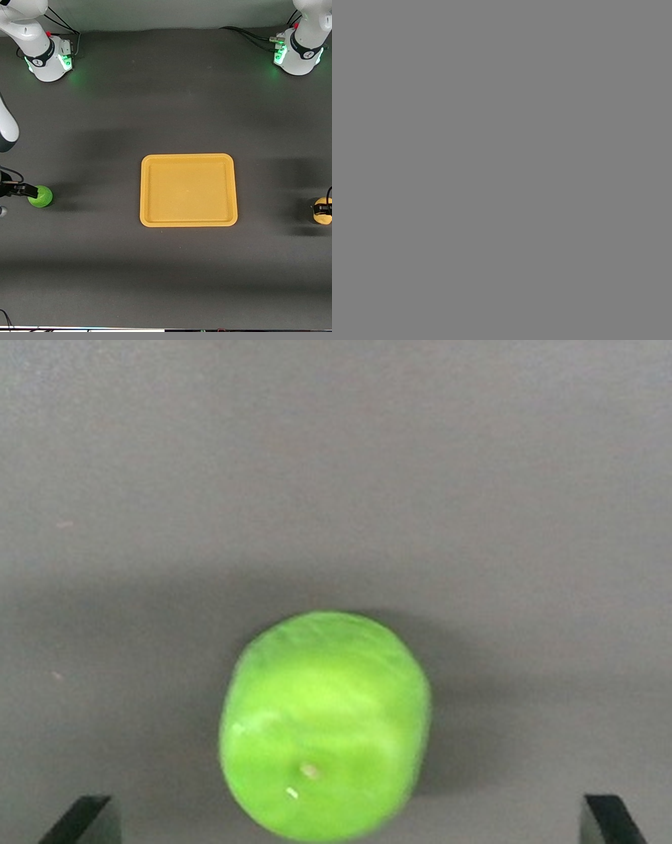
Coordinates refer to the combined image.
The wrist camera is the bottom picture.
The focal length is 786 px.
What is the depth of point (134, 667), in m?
0.310
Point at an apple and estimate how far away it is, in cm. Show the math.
Pixel: (326, 727)
Opposite edges: (302, 843), (348, 612)
Size in pixels = √((348 − 302)² + (843 − 612)²) = 236 px
Physical size ≈ 7.4 cm
Depth = focal length × physical size ÷ size in pixels = 786 × 7.4 ÷ 236 = 24.6 cm
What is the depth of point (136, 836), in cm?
32.2
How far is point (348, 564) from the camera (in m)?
0.300
